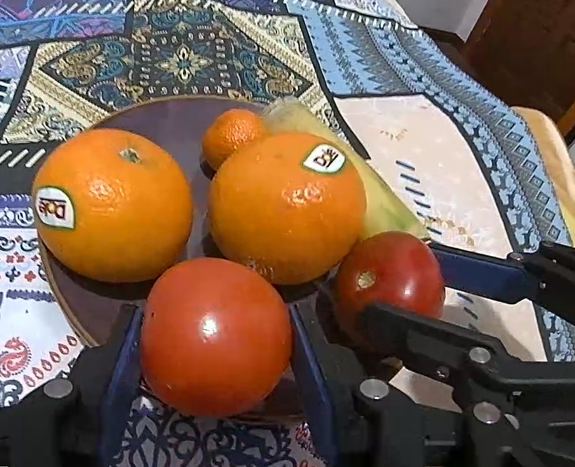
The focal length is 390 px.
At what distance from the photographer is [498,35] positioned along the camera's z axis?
5.617 feet

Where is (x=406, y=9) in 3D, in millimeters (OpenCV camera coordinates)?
(659, -1114, 1705)

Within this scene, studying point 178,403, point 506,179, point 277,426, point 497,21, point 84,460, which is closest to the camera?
point 84,460

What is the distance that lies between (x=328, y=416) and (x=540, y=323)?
221mm

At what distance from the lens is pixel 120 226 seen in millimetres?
119

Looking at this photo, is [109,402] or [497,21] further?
[497,21]

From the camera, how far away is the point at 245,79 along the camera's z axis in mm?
266

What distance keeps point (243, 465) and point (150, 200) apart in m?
0.10

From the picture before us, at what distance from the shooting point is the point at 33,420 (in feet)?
0.19

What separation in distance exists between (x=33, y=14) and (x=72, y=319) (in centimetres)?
28.3

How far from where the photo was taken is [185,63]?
0.26m

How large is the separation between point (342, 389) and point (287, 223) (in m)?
0.07

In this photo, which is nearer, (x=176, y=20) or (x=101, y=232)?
(x=101, y=232)

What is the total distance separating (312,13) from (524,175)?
0.25 m

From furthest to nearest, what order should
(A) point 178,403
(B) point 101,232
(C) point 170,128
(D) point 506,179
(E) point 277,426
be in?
(D) point 506,179 > (C) point 170,128 > (E) point 277,426 > (B) point 101,232 > (A) point 178,403

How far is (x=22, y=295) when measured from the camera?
0.13 meters

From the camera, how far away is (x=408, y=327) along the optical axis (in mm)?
124

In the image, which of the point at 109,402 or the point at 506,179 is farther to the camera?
the point at 506,179

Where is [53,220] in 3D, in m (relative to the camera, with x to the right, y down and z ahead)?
(-0.075, -0.004, 0.110)

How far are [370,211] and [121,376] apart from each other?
0.14 meters

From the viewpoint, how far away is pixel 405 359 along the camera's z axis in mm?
119

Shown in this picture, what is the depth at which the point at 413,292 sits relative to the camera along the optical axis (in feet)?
0.47

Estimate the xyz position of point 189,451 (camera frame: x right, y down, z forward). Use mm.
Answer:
(-32, 79, 122)
